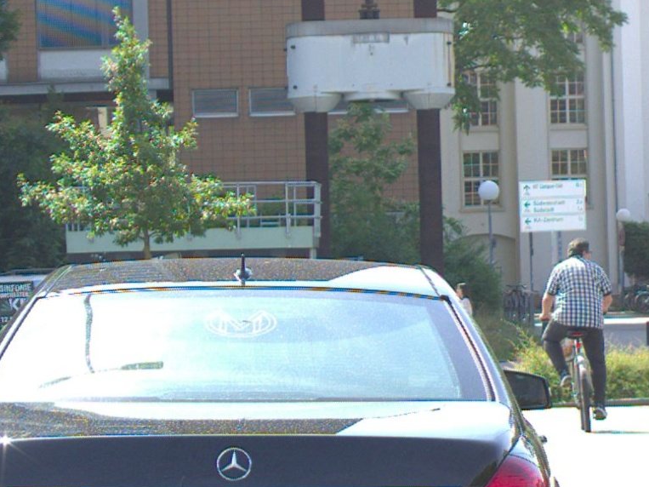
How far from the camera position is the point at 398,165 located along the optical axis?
71137mm

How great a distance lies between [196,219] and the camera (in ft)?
149

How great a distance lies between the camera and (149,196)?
46.3 meters

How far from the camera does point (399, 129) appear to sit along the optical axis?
232ft

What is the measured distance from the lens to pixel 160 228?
149 feet
